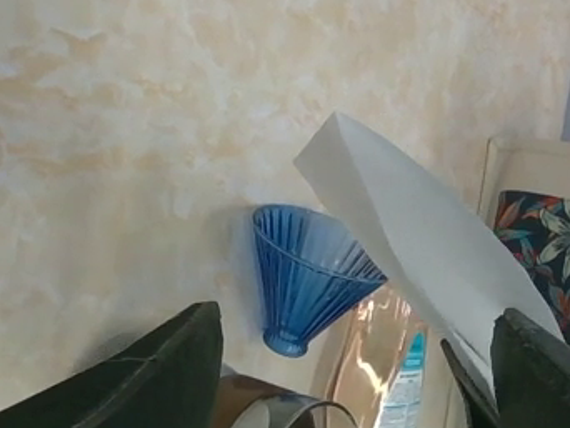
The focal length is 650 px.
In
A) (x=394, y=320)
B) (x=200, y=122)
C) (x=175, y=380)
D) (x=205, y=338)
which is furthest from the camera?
(x=394, y=320)

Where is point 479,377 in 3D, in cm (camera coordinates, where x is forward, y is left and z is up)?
(19.0, -5.8, -4.9)

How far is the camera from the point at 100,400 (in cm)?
9.2

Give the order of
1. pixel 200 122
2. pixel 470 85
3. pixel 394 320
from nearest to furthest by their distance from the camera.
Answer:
1. pixel 200 122
2. pixel 394 320
3. pixel 470 85

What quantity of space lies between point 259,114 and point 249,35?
48mm

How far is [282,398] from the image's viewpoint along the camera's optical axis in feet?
0.940

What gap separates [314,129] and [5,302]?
232 mm

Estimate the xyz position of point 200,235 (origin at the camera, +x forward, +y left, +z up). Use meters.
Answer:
(0.390, 0.049, -0.013)

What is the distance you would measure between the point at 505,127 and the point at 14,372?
0.549m

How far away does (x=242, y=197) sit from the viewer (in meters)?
0.412

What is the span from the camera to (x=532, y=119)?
2.431ft

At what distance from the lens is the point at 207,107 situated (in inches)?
15.20

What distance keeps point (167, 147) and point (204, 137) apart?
0.088 ft

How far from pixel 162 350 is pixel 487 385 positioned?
0.115 m

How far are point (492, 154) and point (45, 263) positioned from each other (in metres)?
0.481

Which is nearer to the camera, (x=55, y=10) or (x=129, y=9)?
(x=55, y=10)

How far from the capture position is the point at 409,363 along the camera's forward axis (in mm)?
478

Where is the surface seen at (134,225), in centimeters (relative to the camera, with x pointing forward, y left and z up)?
(35.7, 8.0, -0.7)

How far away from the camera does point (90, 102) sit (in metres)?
0.333

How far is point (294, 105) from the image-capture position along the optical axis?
0.441 meters

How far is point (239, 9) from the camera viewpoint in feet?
1.305

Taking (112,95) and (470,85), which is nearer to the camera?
(112,95)

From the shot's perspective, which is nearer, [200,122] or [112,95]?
[112,95]
